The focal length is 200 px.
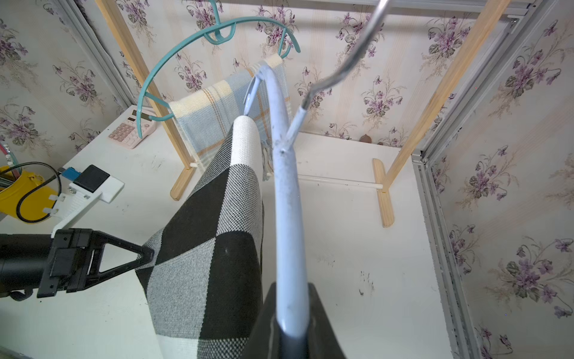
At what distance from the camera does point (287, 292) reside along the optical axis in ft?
0.232

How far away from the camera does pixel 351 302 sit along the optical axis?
429 millimetres

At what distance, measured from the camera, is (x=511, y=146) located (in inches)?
17.27

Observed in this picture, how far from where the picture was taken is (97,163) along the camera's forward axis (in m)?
0.646

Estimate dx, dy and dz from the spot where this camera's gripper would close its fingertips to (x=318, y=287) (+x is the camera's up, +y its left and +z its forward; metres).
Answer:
(-0.174, -0.066, 0.350)

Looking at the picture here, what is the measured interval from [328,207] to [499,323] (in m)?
0.399

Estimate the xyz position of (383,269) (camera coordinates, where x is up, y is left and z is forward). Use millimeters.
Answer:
(-198, -221, 470)

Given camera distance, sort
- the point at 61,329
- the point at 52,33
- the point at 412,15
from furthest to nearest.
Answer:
the point at 52,33 > the point at 412,15 > the point at 61,329

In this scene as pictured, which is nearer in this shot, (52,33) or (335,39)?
(335,39)

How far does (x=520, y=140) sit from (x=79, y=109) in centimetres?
126.2

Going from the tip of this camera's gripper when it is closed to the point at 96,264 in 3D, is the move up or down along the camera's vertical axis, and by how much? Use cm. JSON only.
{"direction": "down", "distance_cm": 5.0}

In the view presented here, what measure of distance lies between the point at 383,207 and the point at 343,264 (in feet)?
0.630

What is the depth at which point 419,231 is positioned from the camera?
1.724 feet

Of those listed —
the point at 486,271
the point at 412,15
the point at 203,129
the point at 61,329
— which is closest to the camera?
the point at 203,129

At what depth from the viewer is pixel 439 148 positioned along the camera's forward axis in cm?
67.5

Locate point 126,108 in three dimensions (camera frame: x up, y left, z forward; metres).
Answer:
(0.276, 0.693, 0.854)

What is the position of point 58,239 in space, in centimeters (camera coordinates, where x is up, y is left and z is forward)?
(-6.2, 25.1, 21.9)

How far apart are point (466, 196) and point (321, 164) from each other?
1.311 feet

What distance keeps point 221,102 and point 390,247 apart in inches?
19.06

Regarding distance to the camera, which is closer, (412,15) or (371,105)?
(412,15)

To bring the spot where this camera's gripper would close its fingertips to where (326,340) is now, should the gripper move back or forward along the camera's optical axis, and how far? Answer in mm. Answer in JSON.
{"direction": "back", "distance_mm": 32}

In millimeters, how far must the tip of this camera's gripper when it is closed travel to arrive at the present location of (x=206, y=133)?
248

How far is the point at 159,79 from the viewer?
0.763 metres

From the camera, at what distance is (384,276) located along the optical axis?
1.510 feet

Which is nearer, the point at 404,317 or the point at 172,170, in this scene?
the point at 404,317

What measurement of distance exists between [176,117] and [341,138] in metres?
0.575

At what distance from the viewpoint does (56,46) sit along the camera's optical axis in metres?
0.619
